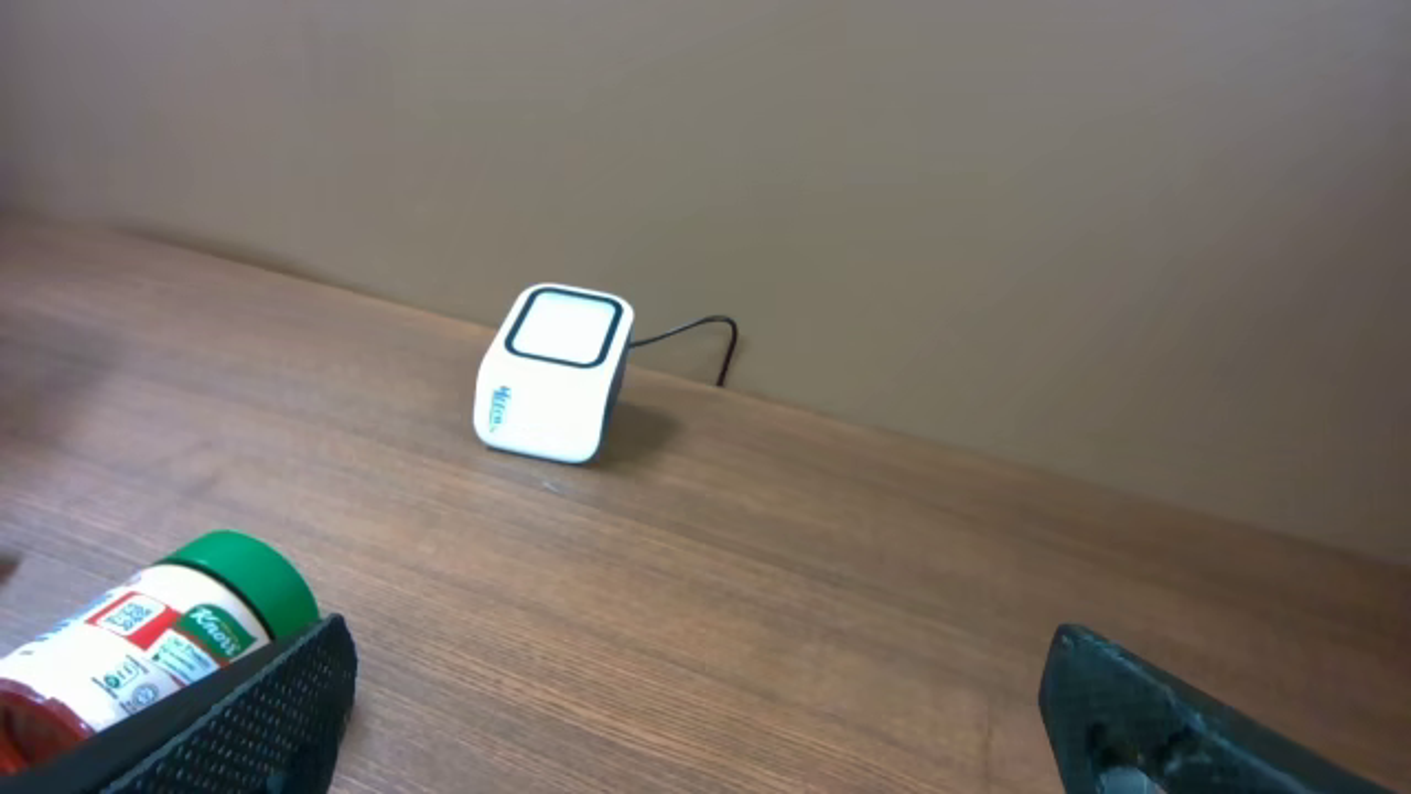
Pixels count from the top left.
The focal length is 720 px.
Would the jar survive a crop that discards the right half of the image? yes
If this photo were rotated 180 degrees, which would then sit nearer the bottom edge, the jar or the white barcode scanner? the white barcode scanner
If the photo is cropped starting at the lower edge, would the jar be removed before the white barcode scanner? yes
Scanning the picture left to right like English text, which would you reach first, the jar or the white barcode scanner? the jar
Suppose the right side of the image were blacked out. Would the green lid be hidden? no
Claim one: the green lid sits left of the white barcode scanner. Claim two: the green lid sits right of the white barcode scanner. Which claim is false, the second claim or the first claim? the second claim
